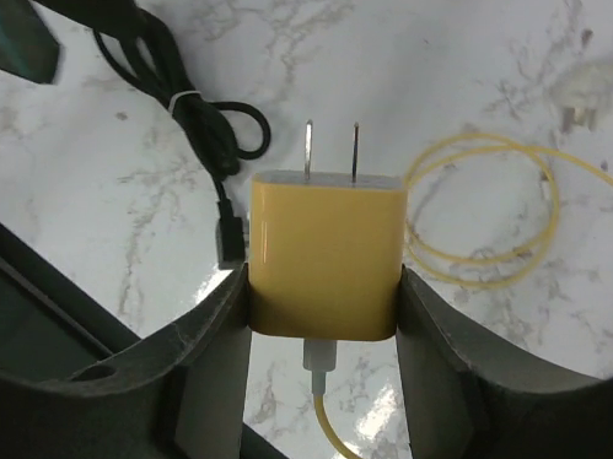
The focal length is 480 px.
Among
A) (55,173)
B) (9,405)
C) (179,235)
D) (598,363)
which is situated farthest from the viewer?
(55,173)

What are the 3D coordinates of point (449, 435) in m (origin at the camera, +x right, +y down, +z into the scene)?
(0.024, 0.035, 0.081)

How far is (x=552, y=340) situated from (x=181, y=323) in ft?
1.02

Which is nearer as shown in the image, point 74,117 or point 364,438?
point 364,438

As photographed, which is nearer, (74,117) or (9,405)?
(9,405)

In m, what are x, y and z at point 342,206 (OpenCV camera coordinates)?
(0.009, -0.006, 0.122)

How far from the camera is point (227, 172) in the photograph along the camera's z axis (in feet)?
1.21

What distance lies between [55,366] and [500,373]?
1.398 feet

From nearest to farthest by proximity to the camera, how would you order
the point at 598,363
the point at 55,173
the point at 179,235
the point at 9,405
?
the point at 9,405 < the point at 598,363 < the point at 179,235 < the point at 55,173

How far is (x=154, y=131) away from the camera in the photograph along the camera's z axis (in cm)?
40.3

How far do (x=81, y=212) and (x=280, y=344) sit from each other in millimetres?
203

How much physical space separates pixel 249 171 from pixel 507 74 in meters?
0.21

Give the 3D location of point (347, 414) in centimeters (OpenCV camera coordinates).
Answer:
(3.1, 13.8, 36.2)

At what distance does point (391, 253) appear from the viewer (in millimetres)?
125

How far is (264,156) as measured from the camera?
1.249 ft

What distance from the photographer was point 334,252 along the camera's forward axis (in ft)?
0.41

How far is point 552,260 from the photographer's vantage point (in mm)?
332

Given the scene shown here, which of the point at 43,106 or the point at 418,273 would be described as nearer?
the point at 418,273

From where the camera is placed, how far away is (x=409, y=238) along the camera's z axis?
355mm

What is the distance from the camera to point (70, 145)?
0.42 metres

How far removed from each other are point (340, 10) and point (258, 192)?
0.30 m

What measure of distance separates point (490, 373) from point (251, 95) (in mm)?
348

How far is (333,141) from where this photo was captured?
1.212 feet
